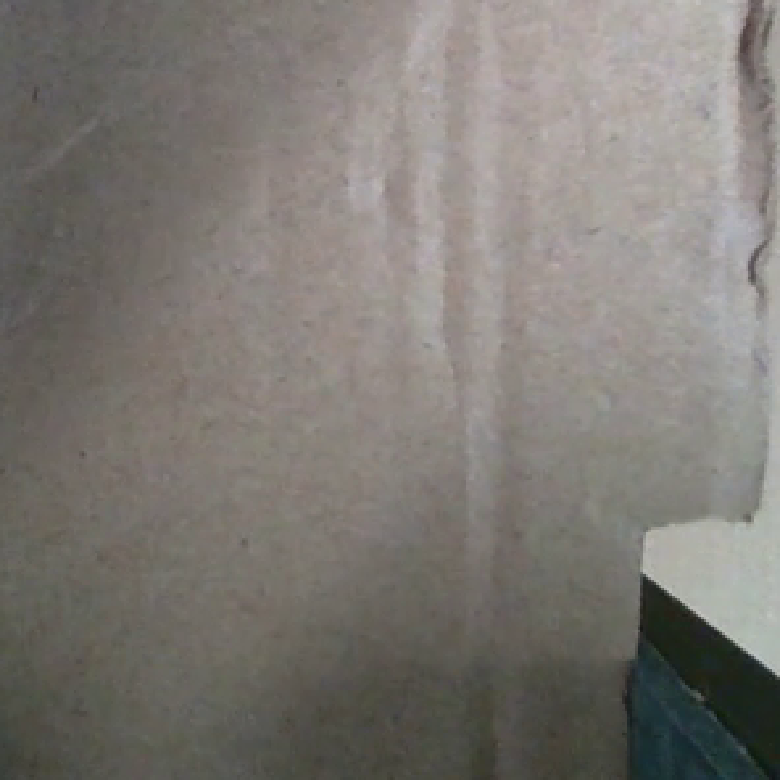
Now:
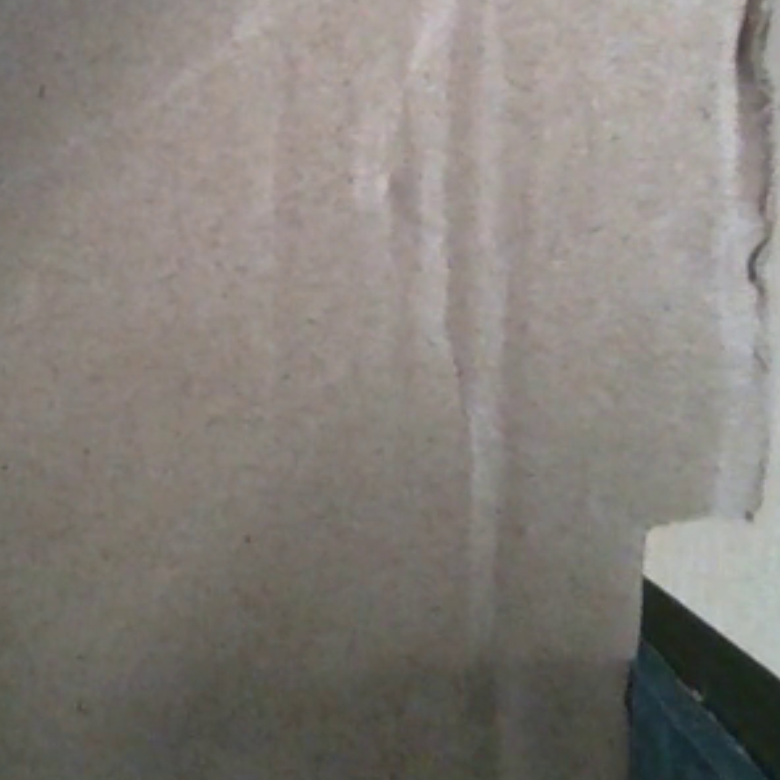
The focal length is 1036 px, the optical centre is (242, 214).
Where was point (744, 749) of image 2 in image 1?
on the gripper
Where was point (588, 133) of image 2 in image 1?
moved
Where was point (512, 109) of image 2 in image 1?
moved
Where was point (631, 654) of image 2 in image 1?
on the gripper
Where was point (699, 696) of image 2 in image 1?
on the gripper
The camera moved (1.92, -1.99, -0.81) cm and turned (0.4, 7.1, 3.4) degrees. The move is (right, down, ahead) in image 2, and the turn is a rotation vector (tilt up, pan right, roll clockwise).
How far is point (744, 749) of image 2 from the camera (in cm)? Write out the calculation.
Match in image 1: it moves with the camera, so can't triangulate
Depth ≈ 5.6 cm
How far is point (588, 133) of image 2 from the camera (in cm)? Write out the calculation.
Match in image 1: it moved, so can't triangulate
Depth ≈ 6.7 cm
